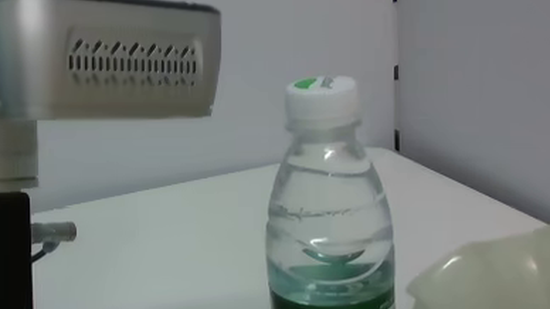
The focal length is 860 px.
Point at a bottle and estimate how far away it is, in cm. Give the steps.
Location: (328, 223)
Endpoints: (268, 265), (393, 261)
Apparent span = sqrt((393 - 268)^2 + (265 - 261)^2) = 125 px
True span: about 5.7 cm
Distance from the camera = focal length * true span / apparent span = 860 * 5.7 / 125 = 39.2 cm
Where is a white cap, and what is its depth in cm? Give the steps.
Location: (322, 101)
Endpoints: (287, 102), (359, 102)
Apparent span = 359 - 287 = 72 px
True span: about 3.1 cm
Distance from the camera = focal length * true span / apparent span = 860 * 3.1 / 72 = 37.0 cm
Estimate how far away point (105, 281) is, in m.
0.641
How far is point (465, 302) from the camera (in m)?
0.471
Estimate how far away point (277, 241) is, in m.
0.402
